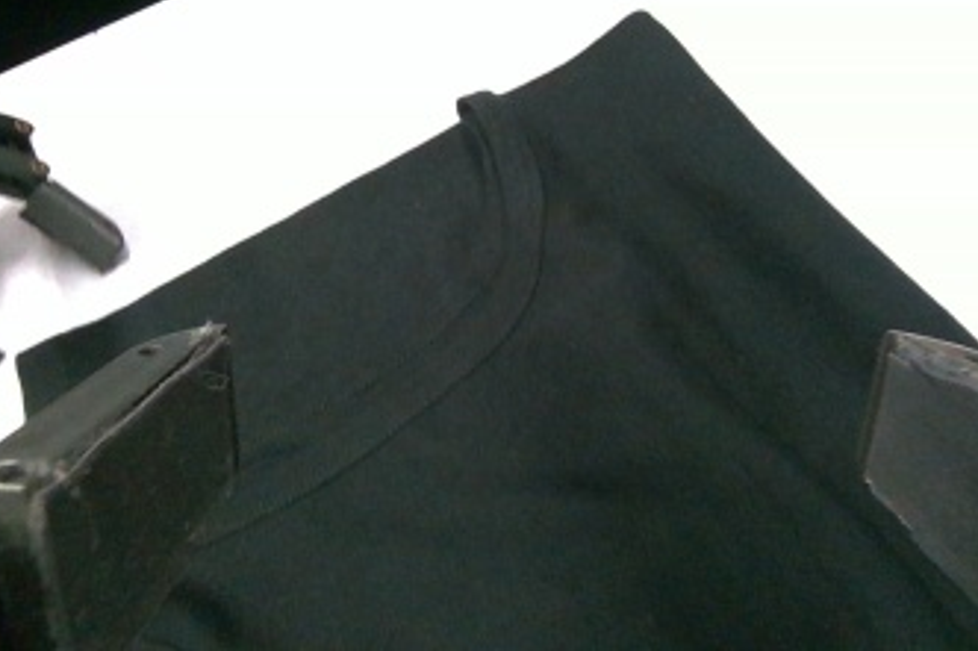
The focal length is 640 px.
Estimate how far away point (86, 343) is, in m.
0.27
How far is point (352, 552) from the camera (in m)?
0.22
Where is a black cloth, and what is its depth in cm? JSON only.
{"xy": [558, 325], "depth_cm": 24.0}
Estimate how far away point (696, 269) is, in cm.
24.1
